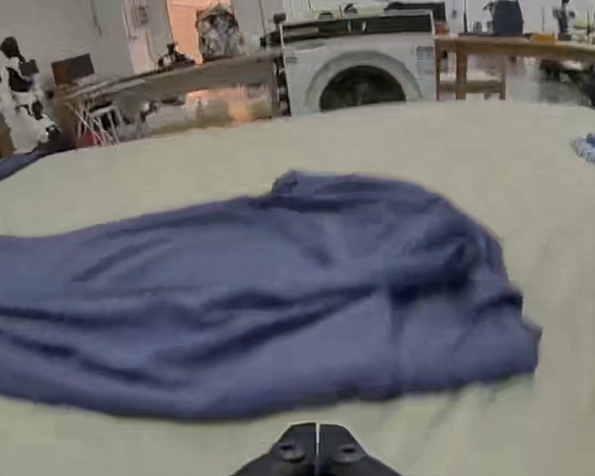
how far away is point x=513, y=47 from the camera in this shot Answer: approx. 128.1 centimetres
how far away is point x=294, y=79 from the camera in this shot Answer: approx. 148.1 centimetres
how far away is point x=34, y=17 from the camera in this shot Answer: approx. 427.9 centimetres
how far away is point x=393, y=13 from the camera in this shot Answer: approx. 130.9 centimetres
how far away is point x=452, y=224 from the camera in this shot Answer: approx. 34.4 centimetres
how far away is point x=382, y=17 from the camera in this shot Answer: approx. 130.7 centimetres
